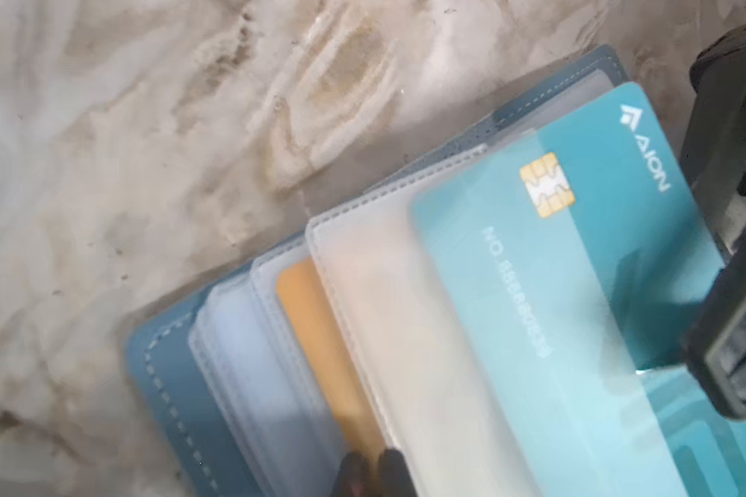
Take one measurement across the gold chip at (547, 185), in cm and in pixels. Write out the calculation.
True size ≈ 1.1 cm
Edge pixels: (535, 160), (559, 211)
Apparent size = √((559 − 535)² + (211 − 160)²) = 56 px
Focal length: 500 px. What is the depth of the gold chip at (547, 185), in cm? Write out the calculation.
Distance = focal length × true size ÷ apparent size = 500 × 1.1 ÷ 56 = 9.8 cm
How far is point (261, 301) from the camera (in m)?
0.10
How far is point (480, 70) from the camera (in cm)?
14.4
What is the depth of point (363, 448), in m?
0.10
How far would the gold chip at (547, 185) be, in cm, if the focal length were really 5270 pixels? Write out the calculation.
Distance = focal length × true size ÷ apparent size = 5270 × 1.1 ÷ 56 = 103.5 cm
